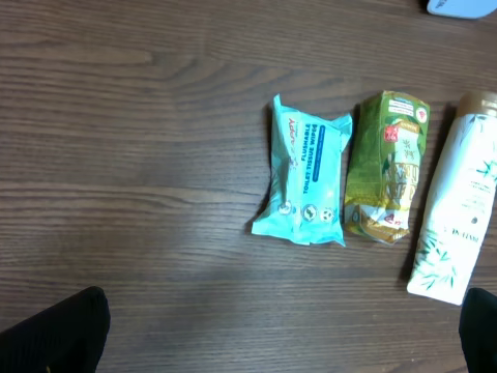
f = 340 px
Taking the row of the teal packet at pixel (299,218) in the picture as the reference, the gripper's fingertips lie below it.
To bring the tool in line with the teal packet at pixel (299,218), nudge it right.
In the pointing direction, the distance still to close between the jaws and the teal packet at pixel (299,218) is 0.173 m.
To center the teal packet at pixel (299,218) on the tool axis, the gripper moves 0.018 m right and 0.075 m down.
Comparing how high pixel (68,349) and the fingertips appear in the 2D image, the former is lower.
